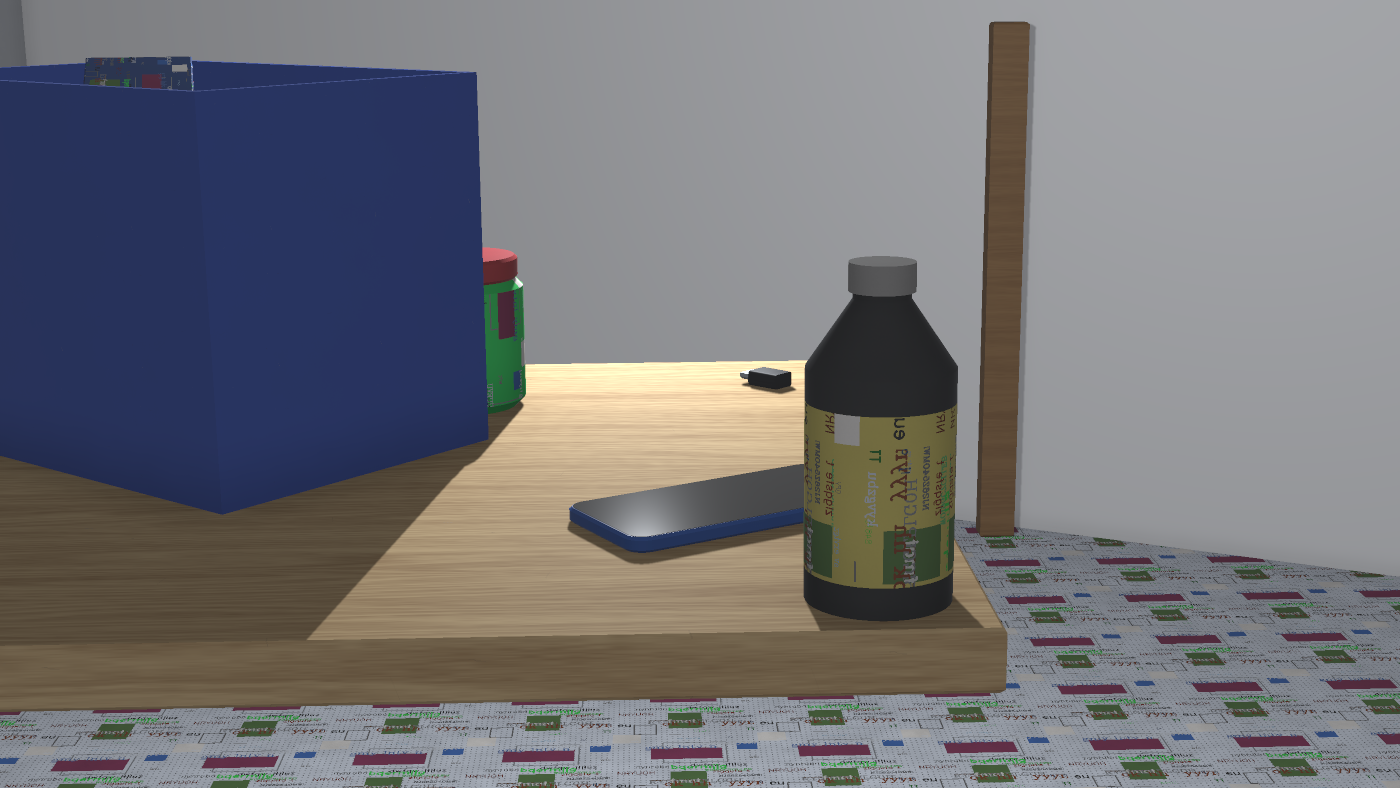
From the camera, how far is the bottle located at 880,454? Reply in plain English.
Looking through the camera, the bottle located at 880,454 is about 81.1 centimeters away.
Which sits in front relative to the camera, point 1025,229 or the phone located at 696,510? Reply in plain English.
Comparing point 1025,229 with the phone located at 696,510, the nearer to the camera is the phone located at 696,510.
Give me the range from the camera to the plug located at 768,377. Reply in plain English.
The range from the camera to the plug located at 768,377 is 127.7 centimeters.
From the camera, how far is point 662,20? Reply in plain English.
Point 662,20 has a depth from the camera of 410.5 centimeters.
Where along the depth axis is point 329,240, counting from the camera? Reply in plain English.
The estimated depth of point 329,240 from the camera is 102.9 centimeters.
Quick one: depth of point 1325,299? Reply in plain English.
Seen from the camera, point 1325,299 lies at a depth of 359.4 centimeters.
